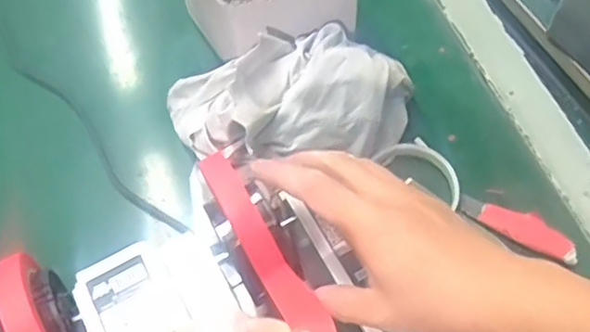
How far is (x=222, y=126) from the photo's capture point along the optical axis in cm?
49.8

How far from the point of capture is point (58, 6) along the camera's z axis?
2.214 feet

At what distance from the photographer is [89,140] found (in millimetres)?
570

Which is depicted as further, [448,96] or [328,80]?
[448,96]

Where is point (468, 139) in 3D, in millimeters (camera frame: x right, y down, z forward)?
(157, -24, 563)

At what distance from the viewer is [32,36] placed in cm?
64.8

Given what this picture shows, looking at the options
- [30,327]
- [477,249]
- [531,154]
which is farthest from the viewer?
[531,154]

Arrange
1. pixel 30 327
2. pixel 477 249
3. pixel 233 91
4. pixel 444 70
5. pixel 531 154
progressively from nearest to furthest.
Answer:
pixel 477 249, pixel 30 327, pixel 233 91, pixel 531 154, pixel 444 70

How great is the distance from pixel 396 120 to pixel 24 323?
344mm

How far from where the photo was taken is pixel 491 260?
0.276m

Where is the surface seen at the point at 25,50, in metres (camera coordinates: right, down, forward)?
(-0.274, -0.117, 0.633)

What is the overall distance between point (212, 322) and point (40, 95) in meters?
0.342

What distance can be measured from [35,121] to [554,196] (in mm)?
467

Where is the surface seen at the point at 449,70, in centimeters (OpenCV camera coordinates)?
(14.9, -9.2, 60.0)

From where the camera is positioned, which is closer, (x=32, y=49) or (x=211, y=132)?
(x=211, y=132)

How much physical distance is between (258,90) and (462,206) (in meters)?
0.197

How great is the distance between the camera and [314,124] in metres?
0.506

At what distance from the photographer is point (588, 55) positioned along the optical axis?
1.934ft

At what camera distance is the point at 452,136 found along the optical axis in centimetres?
56.6

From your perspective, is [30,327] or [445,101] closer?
[30,327]

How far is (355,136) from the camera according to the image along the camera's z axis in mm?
515

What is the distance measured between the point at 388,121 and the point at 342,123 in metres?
0.049

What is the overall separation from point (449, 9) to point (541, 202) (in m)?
0.223
